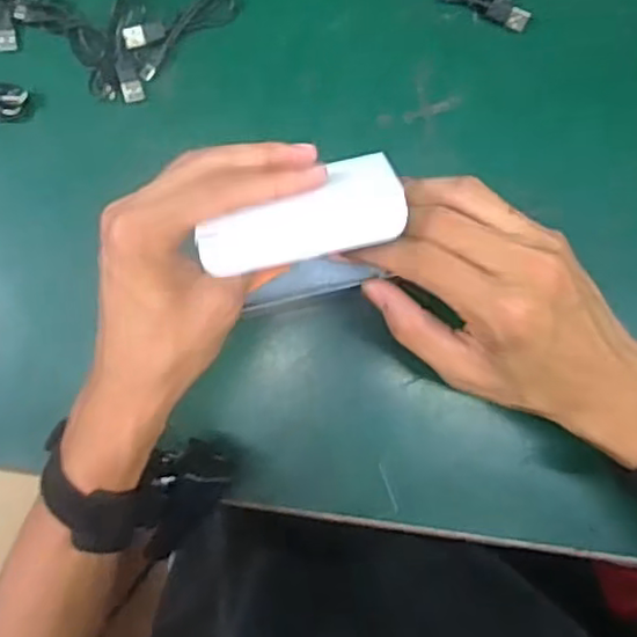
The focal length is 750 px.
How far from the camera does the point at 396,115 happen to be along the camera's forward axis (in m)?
0.502

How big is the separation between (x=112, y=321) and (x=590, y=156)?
1.122 ft

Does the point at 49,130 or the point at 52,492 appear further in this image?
the point at 49,130

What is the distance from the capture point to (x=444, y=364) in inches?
14.52

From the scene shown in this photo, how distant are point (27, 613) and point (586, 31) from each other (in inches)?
19.06

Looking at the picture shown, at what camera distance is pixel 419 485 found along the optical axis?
1.609ft

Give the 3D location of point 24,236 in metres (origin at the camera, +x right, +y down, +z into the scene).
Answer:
(-0.195, -0.054, 0.495)

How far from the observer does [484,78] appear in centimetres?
49.9

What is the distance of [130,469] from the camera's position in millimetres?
373

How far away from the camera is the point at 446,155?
505mm

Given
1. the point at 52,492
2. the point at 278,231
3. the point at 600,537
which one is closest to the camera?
the point at 278,231

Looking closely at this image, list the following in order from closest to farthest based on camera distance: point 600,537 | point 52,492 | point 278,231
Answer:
point 278,231
point 52,492
point 600,537

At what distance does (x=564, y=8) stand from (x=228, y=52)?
0.730 ft

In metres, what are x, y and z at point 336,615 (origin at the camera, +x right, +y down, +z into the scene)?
(0.009, 0.149, 0.377)

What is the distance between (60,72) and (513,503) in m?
0.409

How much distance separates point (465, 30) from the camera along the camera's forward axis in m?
0.497

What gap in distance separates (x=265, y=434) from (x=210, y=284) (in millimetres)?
173

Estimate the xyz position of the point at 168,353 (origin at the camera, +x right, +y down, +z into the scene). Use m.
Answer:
(-0.070, 0.017, 0.350)

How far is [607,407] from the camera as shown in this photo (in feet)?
1.224

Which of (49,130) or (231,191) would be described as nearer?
(231,191)

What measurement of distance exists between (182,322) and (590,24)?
0.344 metres

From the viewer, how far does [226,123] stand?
50.2 cm

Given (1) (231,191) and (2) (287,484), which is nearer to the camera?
(1) (231,191)
